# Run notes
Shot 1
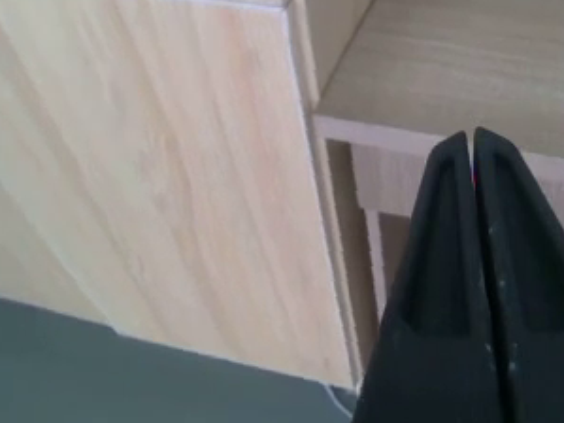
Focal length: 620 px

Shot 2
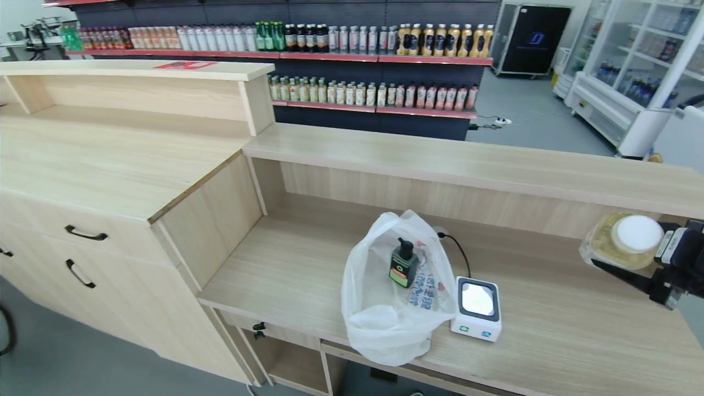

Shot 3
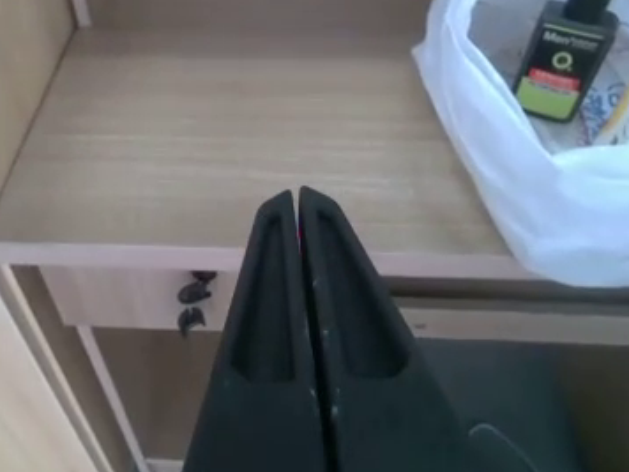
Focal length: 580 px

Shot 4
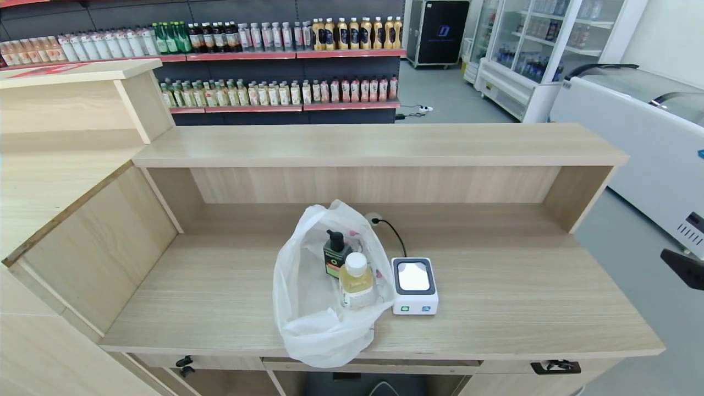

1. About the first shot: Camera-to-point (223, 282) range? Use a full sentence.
The range from the camera to point (223, 282) is 79.0 cm.
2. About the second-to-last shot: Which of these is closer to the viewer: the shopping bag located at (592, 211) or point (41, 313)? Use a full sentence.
Looking at the shopping bag located at (592, 211) and point (41, 313), the camera sits closer to the shopping bag located at (592, 211).
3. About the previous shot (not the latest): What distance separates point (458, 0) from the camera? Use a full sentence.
The z-distance from the camera to point (458, 0) is 46.2 cm.
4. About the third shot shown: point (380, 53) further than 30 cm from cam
yes
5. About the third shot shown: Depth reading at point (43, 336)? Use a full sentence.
The camera sees point (43, 336) at a depth of 49.7 cm.
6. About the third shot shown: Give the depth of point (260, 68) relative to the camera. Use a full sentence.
From where the picture was taken, point (260, 68) is about 54.6 cm away.
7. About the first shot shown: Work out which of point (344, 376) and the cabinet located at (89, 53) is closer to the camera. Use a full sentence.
From the camera's viewpoint, the closer of point (344, 376) and the cabinet located at (89, 53) is the cabinet located at (89, 53).
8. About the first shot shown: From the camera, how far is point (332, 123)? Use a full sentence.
Point (332, 123) sits 51.5 cm from the camera.
